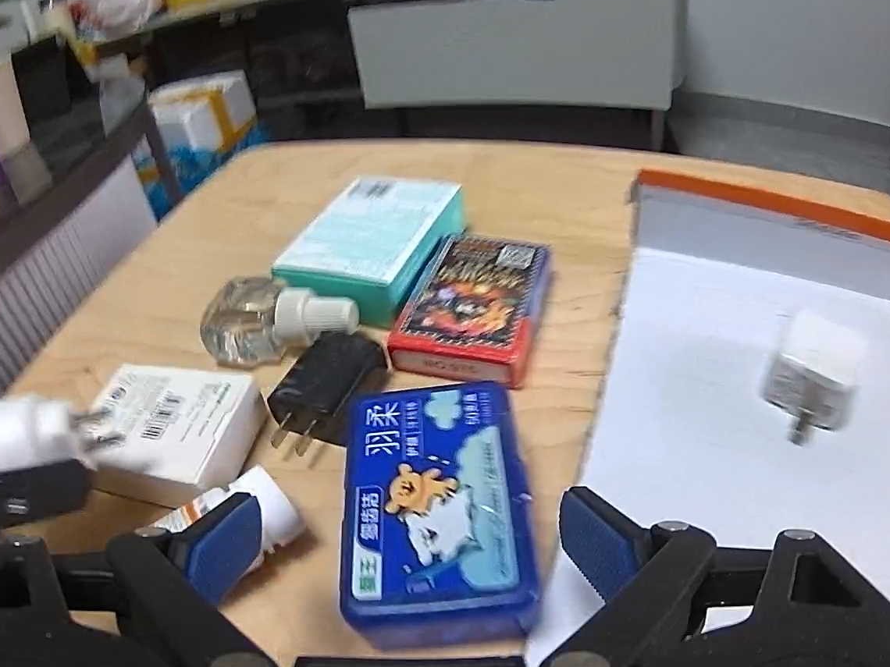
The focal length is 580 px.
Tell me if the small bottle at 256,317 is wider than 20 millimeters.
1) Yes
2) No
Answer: 1) Yes
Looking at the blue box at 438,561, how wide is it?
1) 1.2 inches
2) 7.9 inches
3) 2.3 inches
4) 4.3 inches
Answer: 3) 2.3 inches
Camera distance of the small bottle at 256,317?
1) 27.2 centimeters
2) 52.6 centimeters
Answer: 1) 27.2 centimeters
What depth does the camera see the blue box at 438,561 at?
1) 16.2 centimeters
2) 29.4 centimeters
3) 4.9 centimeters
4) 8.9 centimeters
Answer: 1) 16.2 centimeters
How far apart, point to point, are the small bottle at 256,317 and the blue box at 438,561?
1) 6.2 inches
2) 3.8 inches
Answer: 1) 6.2 inches
